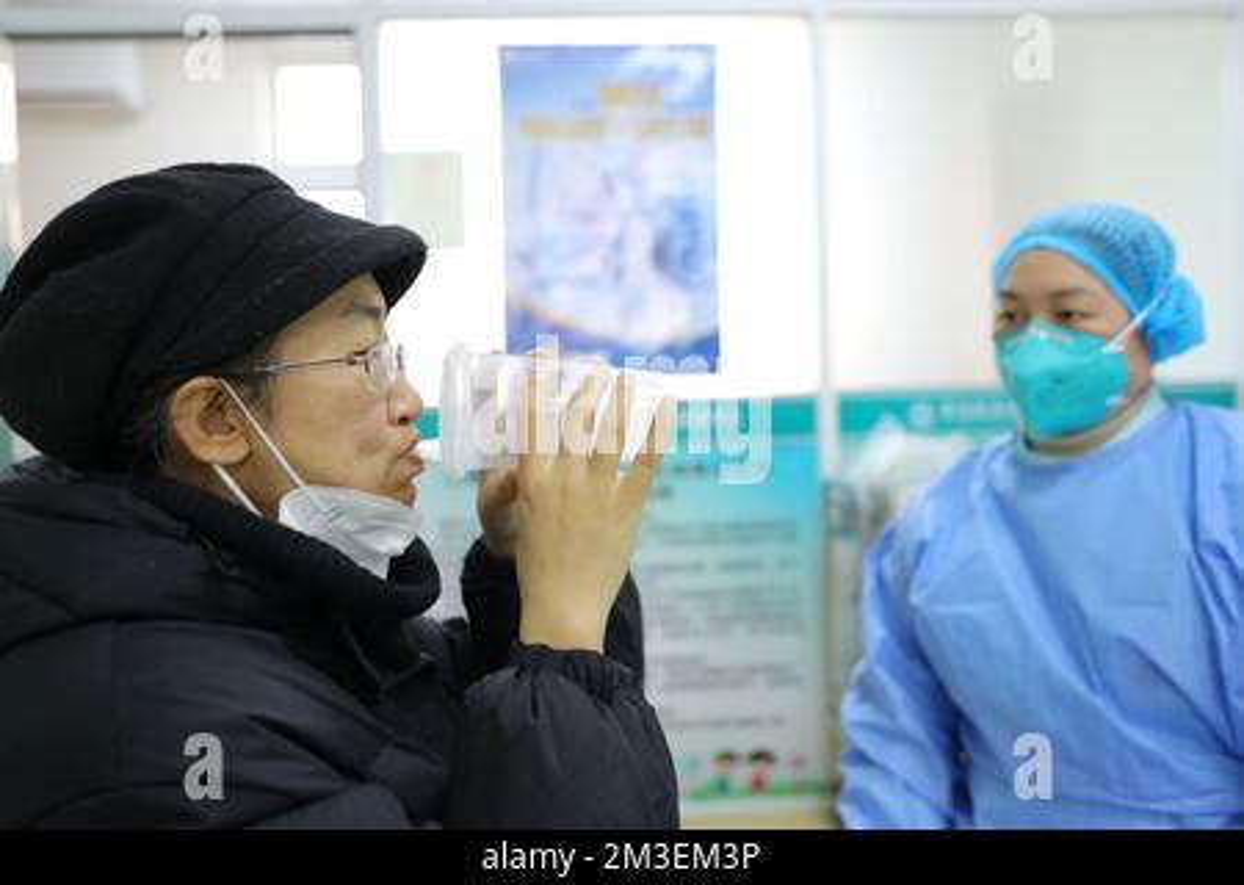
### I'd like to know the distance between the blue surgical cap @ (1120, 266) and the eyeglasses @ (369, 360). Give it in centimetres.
82.3 centimetres

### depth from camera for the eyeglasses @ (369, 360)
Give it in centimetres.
101.1 centimetres

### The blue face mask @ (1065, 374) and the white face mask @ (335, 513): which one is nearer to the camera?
The white face mask

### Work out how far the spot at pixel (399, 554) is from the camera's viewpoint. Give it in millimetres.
1051 millimetres

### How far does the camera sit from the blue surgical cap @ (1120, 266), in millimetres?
1522 millimetres

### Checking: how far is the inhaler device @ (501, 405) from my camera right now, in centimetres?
102.5 centimetres

